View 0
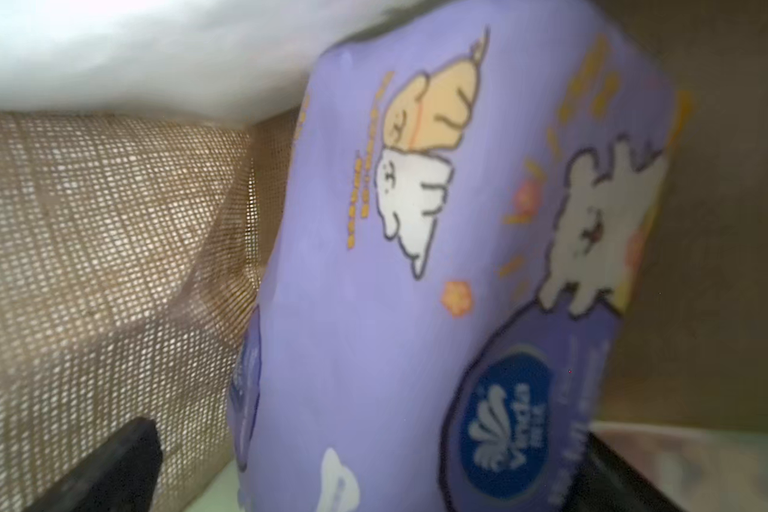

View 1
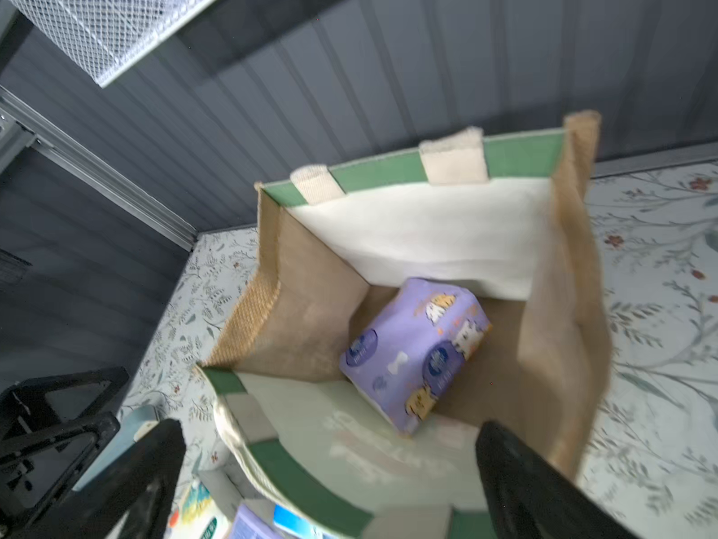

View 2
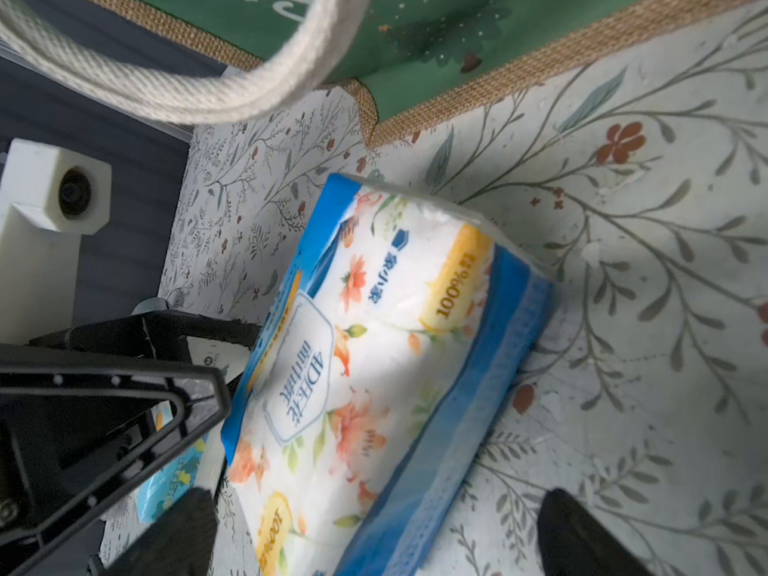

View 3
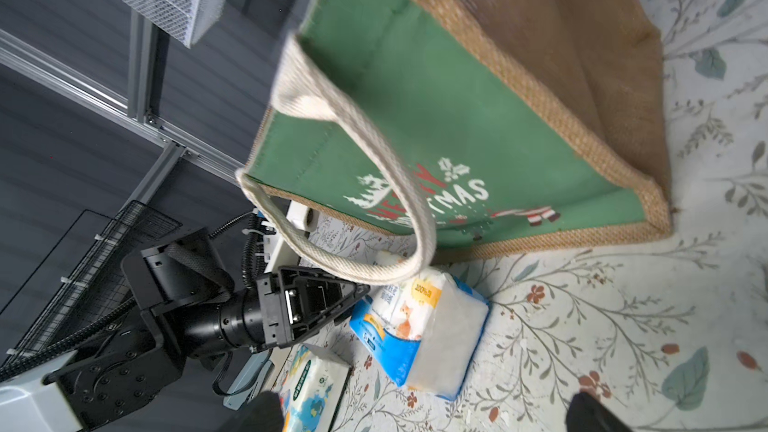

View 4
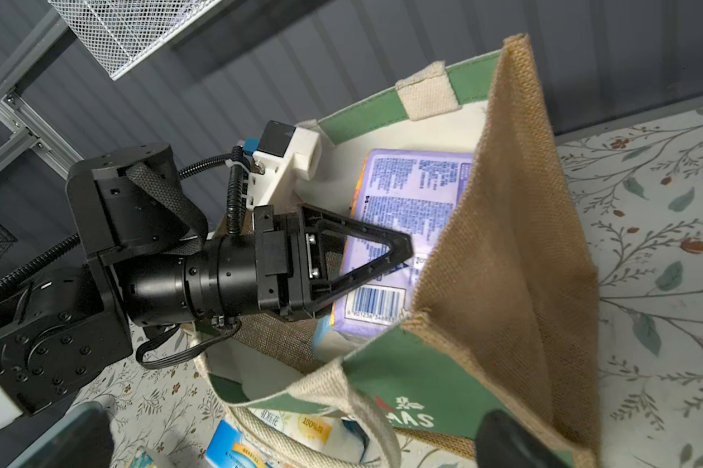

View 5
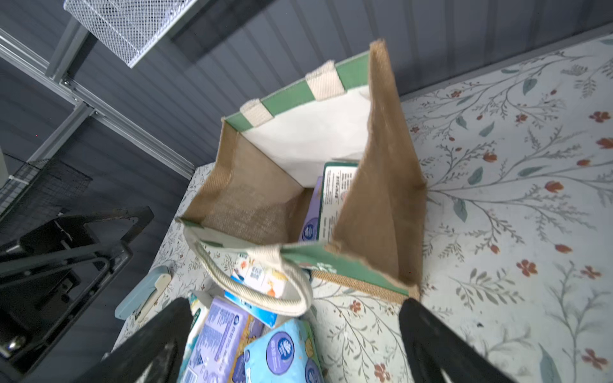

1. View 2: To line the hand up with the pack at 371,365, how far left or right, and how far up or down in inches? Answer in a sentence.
Lining up the fingers on the pack at 371,365 means moving them 0.1 in to the left and 0.6 in up.
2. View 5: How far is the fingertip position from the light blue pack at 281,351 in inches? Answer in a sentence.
The straight-line distance between the gripper tips and the light blue pack at 281,351 is 10.0 in.
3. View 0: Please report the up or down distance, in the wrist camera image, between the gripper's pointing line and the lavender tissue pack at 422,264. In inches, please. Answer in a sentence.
On the wrist cam picture, the lavender tissue pack at 422,264 is away from where the fingers aim, vertically, by 2.0 in up.
